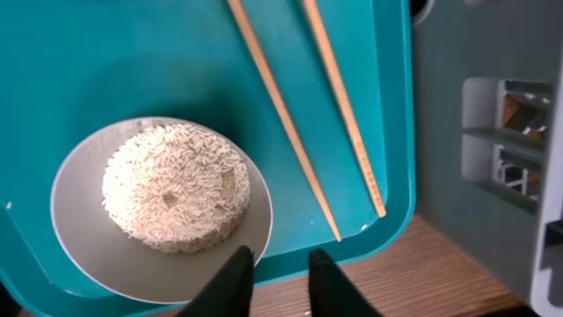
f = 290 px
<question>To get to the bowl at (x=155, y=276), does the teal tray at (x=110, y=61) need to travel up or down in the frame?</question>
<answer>down</answer>
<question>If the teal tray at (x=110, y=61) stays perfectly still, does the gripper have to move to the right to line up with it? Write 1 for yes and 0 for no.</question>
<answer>0</answer>
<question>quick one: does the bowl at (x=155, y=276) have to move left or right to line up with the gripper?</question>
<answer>right</answer>
